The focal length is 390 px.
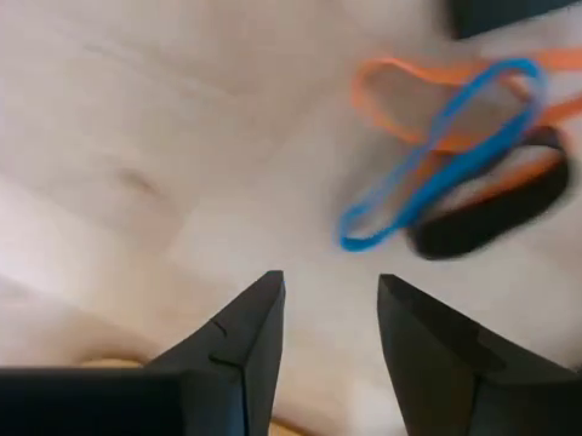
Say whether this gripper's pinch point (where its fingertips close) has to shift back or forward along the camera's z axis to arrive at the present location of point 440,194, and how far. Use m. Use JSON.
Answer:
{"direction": "forward", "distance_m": 0.021}

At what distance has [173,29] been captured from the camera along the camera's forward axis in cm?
11.2

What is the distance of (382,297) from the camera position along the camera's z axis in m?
0.101

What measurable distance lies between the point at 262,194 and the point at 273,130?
0.024 m

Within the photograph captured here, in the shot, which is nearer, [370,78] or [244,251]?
[370,78]

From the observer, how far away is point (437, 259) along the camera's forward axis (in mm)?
146

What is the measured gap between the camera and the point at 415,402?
8.0cm

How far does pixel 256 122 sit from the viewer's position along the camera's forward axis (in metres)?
0.127

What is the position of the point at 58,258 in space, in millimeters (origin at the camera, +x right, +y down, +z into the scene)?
(-91, 16, 155)

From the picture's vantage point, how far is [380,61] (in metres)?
0.116

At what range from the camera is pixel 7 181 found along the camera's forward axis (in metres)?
0.137

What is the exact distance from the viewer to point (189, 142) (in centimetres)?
13.0

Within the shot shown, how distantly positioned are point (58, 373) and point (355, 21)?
0.362 feet

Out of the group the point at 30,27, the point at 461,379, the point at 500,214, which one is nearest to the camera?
the point at 461,379

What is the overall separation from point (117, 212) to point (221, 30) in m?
0.074

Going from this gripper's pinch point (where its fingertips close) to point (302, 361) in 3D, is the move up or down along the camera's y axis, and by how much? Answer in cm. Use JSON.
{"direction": "down", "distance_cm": 5.0}

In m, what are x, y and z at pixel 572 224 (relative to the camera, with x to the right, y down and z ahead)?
(0.108, 0.003, 0.148)

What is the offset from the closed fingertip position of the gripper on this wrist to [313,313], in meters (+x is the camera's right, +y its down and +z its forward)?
(-0.003, 0.022, 0.063)

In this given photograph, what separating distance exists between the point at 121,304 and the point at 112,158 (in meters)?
0.068

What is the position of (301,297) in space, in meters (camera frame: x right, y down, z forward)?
(0.004, 0.034, 0.167)

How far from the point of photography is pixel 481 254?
0.156m

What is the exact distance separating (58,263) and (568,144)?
0.191m

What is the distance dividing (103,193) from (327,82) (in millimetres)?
86

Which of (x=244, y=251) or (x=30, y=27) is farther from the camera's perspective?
(x=244, y=251)

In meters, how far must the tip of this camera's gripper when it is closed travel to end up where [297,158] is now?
0.047

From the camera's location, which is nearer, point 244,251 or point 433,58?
point 433,58

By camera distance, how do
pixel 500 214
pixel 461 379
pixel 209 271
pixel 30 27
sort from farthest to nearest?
pixel 209 271, pixel 500 214, pixel 30 27, pixel 461 379
